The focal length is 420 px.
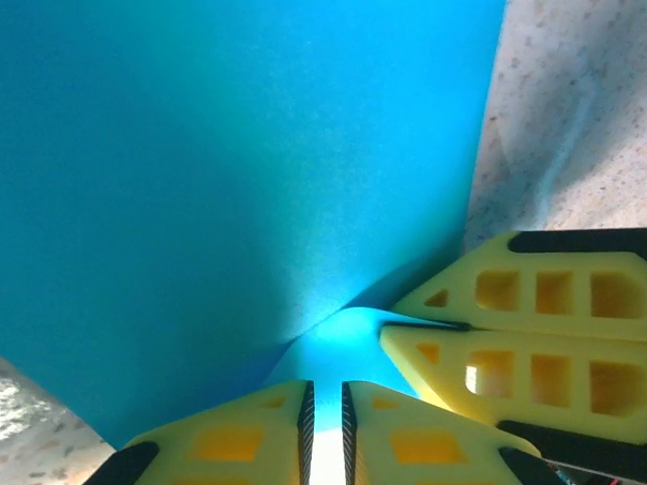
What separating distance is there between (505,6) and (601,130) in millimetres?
85

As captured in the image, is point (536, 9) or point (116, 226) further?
point (536, 9)

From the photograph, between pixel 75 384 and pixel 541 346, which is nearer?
pixel 75 384

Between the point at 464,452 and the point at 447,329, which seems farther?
the point at 447,329

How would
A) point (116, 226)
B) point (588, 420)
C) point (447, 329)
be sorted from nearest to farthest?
1. point (116, 226)
2. point (588, 420)
3. point (447, 329)

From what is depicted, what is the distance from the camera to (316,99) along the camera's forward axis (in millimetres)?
66

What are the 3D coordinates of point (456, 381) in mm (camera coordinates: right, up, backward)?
(30, -32, -95)

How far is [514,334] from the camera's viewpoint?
9.3 cm

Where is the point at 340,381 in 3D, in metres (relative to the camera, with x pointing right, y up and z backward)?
(0.005, -0.038, -0.114)

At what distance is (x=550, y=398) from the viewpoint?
8.9cm

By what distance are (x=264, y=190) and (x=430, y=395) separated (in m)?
0.065

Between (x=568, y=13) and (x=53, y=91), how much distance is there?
104 mm

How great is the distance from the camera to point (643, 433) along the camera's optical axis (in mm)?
76

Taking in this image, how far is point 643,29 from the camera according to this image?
0.119 m

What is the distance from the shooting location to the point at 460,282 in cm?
10.5

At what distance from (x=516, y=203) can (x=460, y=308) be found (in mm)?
49

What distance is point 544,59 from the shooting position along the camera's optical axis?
9.7 cm

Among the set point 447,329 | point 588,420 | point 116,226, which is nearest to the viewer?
point 116,226

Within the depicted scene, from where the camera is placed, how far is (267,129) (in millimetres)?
63

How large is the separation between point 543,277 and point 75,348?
9.7 centimetres

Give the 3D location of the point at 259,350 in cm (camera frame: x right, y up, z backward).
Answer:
(-1.4, -2.4, -9.0)

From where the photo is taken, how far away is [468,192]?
107mm

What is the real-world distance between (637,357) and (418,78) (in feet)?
0.226
